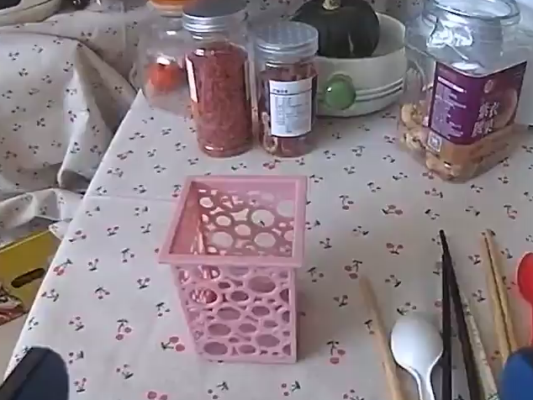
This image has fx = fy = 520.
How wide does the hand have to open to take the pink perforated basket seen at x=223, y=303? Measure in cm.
6.8 cm
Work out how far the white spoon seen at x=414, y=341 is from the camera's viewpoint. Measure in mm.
321 mm
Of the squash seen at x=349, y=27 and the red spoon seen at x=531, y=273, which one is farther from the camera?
the squash
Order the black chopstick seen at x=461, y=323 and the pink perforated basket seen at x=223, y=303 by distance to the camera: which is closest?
the pink perforated basket
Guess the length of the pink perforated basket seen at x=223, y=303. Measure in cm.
11.9 cm
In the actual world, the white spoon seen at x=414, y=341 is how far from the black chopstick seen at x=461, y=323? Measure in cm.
4.3 cm
